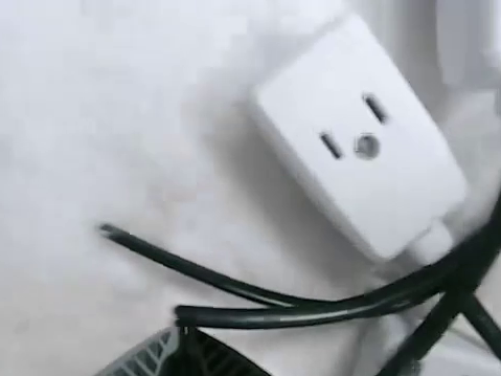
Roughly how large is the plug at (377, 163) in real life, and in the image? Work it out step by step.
Real size: about 6.0 cm
Endpoints: (297, 56), (444, 252)
Size in pixels = sqrt((444 - 297)^2 + (252 - 56)^2) = 245 px
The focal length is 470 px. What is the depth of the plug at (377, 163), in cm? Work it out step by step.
Distance = focal length * real size / size in pixels = 470 * 6.0 / 245 = 11.5 cm
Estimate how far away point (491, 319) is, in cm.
11.8
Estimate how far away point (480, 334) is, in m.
0.12
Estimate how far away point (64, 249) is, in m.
0.14
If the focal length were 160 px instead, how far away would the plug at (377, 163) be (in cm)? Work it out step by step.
Distance = focal length * real size / size in pixels = 160 * 6.0 / 245 = 3.9 cm
